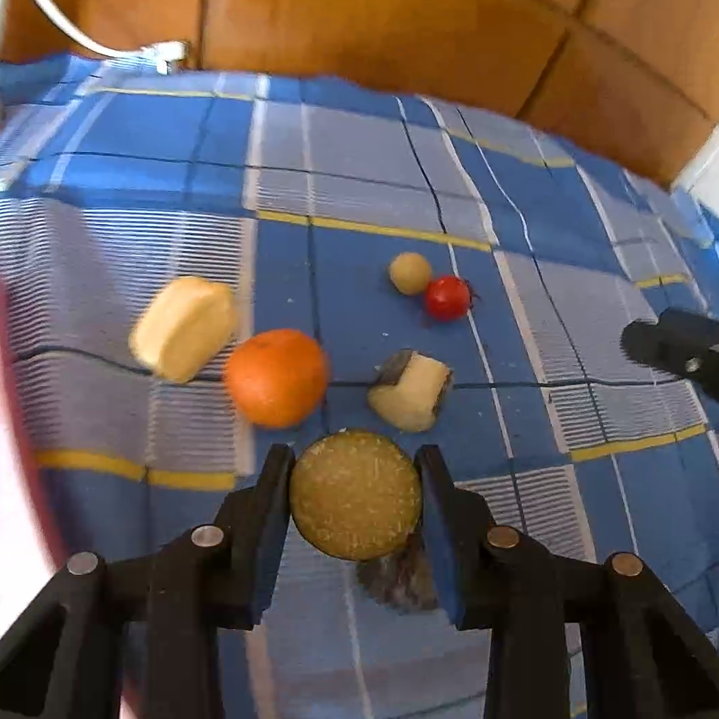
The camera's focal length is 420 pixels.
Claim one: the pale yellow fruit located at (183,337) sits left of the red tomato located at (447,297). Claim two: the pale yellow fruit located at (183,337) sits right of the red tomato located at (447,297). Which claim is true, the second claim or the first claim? the first claim
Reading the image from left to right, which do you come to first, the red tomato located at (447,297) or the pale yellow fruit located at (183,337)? the pale yellow fruit
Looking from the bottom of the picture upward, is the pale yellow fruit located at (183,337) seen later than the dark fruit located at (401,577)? yes
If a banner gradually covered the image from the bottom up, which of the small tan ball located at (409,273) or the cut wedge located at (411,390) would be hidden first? the cut wedge
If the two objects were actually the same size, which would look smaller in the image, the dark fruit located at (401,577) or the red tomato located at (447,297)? the red tomato
